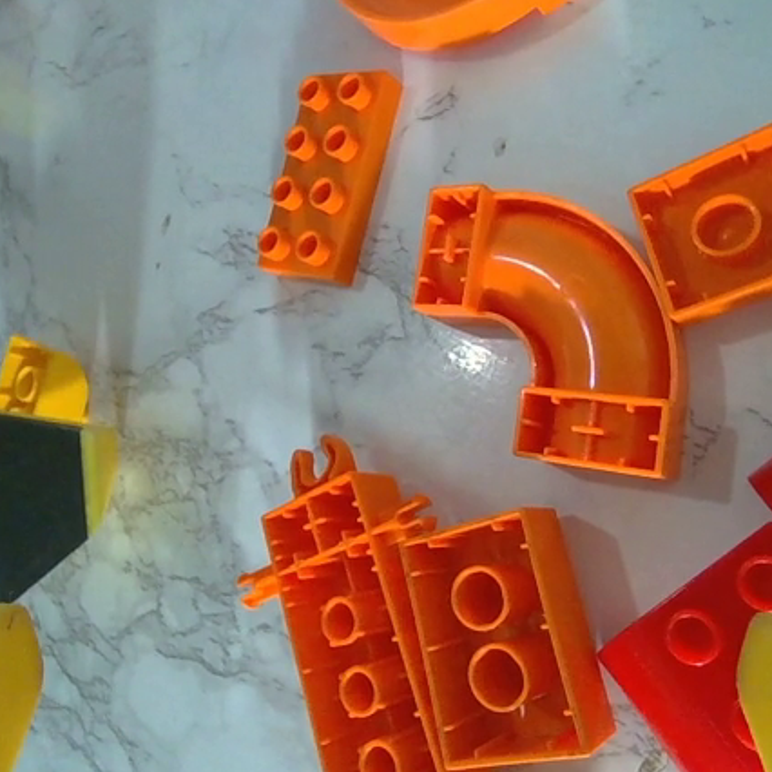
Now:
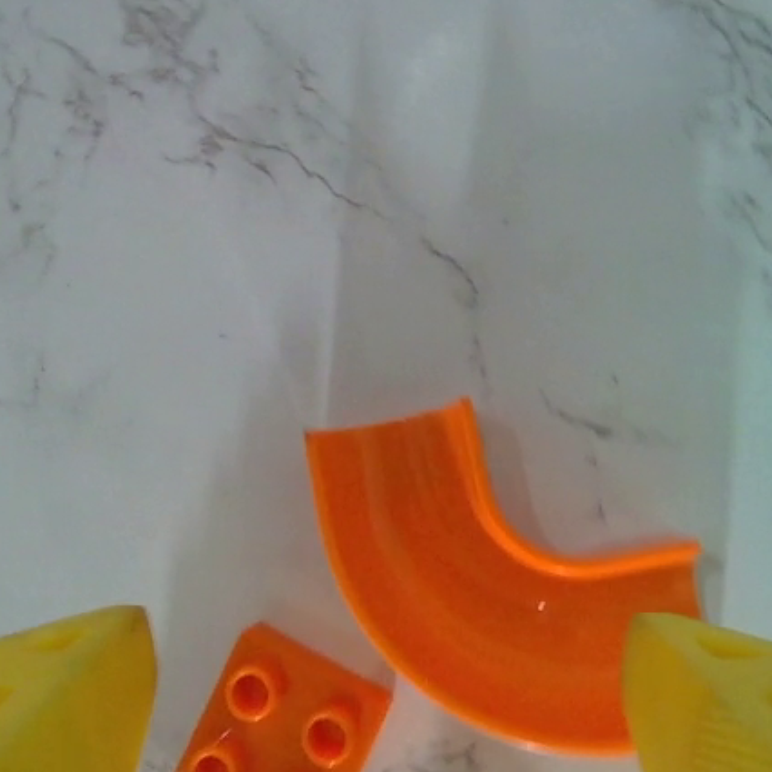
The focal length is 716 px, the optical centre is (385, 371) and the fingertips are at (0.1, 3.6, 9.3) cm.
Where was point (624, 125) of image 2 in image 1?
out of view
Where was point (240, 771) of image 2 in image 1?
[308, 131]
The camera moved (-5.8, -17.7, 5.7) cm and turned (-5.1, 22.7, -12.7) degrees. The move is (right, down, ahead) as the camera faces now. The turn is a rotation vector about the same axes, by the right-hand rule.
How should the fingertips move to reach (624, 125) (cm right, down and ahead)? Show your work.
Same point in image 1: out of view, so can't triangulate
Depth by eye ≈ 15.0 cm
Right of the camera = (x - centre x) × depth / focal length = (624 - 385) × 15.0 / 716 = 5.0 cm
Down from the camera = (y - centre y) × depth / focal length = (125 - 371) × 15.0 / 716 = -5.2 cm
From the fingertips = (right, down, depth) - fingertips = (5.0, -5.2, 15.0) - (0.1, 3.6, 9.3) = (4.9, -8.8, 5.7) cm
Is that point where the fingertips would close? no
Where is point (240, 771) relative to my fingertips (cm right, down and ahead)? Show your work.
Same point in image 1: (308, 131)
Lens distortion: small
With the camera's turn undone = (308, 131) rotated by (5.1, -22.7, 12.7) degrees = (60, -24)
Shift in y = -24 - 771 = -795 px
Pixels from centre = -24 - 371 = -395 px
Depth = (focal length × move down - pixels from centre × move ahead) / shift = (716 × (-17.7) - (-395) × 5.7) / (-795) = (-12673.2 - (-2251.5)) / (-795) = -10421.7 / (-795) = 13.1 cm
Right of the camera = (x - centre x) × depth / focal length = (240 - 385) × 13.1 / 716 = -2.7 cm
Down from the camera = (y - centre y) × depth / focal length = (771 - 371) × 13.1 / 716 = 7.3 cm
From the fingertips = (right, down, depth) - fingertips = (-2.7, 7.3, 13.1) - (0.1, 3.6, 9.3) = (-2.8, 3.7, 3.8) cm
Is that point where the fingertips would close? no
